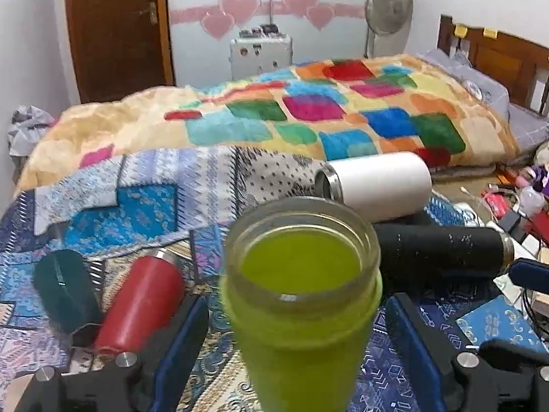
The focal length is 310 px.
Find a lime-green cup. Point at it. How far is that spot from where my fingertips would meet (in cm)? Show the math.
Where the fingertips would meet: at (297, 298), depth ≈ 13.1 cm
Lime-green cup: at (302, 337), depth ≈ 9.0 cm
Forward = object depth − fingertip depth = 9.0 − 13.1 = -4.1 cm
Right of the fingertips ≈ 0.2 cm
Down from the fingertips ≈ 0.2 cm
Distance = √(forward² + right² + down²) = √((-4.1)² + 0.2² + 0.2²) = 4.1 cm
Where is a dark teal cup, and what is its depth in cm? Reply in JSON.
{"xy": [64, 291], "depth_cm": 22.5}
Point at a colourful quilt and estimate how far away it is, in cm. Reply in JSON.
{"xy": [323, 118], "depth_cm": 77.1}
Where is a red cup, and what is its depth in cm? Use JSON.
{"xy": [138, 302], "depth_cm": 22.6}
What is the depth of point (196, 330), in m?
0.10
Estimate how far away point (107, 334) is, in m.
0.19
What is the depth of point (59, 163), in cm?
55.1
